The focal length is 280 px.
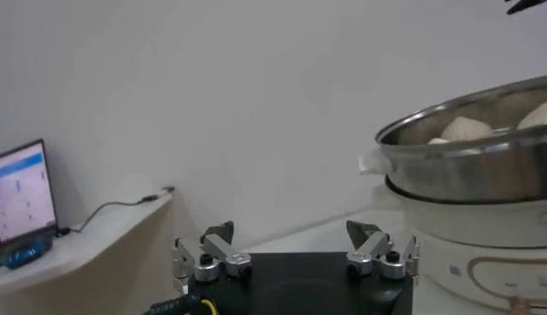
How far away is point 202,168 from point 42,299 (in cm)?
66.7

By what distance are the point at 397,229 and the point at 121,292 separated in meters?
0.783

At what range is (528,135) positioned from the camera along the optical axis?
9.94 inches

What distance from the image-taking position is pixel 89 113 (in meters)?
0.719

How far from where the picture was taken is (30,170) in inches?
28.43

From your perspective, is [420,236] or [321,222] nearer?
[420,236]

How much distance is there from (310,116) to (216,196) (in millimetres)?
316

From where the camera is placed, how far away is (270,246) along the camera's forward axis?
2.267 feet

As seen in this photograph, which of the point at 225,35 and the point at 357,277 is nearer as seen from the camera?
the point at 357,277

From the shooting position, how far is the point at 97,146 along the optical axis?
73.5cm

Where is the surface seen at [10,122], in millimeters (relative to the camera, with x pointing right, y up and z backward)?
(-708, 99, -741)

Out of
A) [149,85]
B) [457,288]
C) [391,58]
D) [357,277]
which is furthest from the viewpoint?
[149,85]

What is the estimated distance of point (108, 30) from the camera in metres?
0.676

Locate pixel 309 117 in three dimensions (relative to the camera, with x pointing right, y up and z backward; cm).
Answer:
(8.1, 10.2, -67.6)

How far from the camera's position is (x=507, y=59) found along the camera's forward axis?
61.4cm

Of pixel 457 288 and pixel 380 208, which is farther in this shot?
pixel 380 208

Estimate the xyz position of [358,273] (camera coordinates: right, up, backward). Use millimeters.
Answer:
(45, -62, -153)

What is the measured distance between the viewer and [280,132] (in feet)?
2.259

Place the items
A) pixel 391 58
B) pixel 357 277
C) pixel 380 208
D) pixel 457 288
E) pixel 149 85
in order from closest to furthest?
pixel 357 277
pixel 457 288
pixel 380 208
pixel 391 58
pixel 149 85

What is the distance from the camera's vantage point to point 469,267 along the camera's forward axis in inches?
12.82

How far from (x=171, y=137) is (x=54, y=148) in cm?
33.2

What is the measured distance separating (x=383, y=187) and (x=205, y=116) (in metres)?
0.454

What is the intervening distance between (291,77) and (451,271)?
1.618 feet
